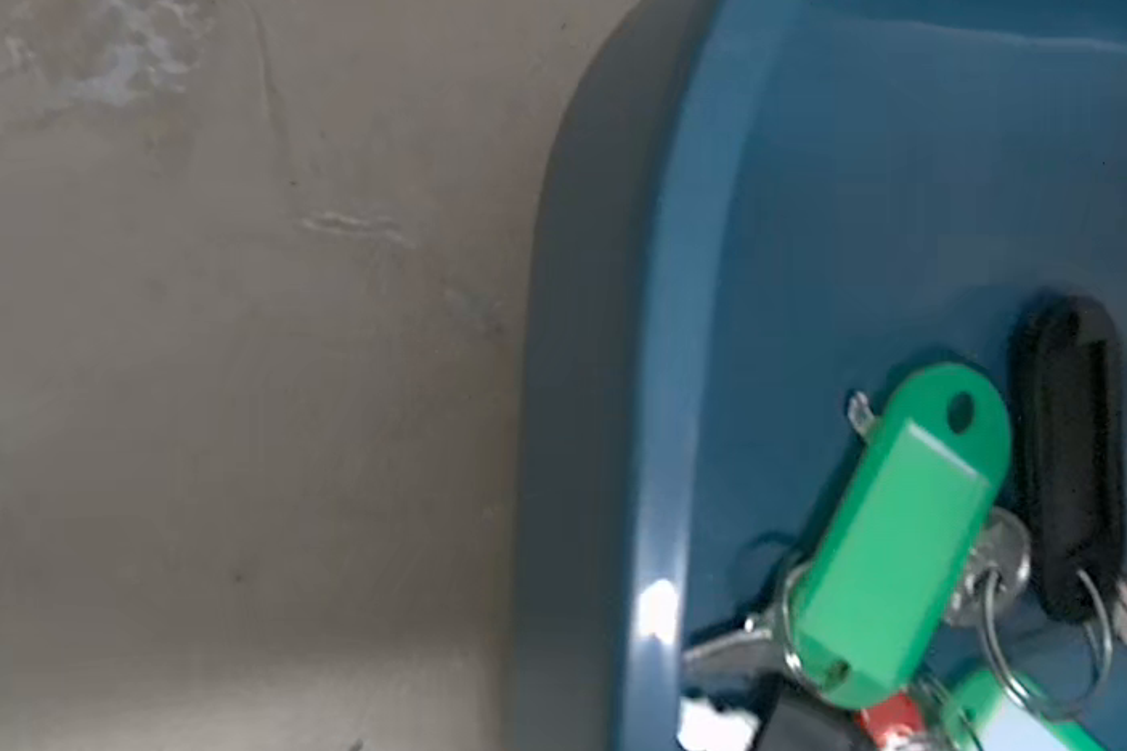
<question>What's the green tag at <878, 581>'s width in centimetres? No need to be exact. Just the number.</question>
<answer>2</answer>
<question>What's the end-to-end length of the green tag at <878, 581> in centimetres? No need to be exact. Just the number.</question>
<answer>5</answer>
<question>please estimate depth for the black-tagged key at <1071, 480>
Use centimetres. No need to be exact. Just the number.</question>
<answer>18</answer>
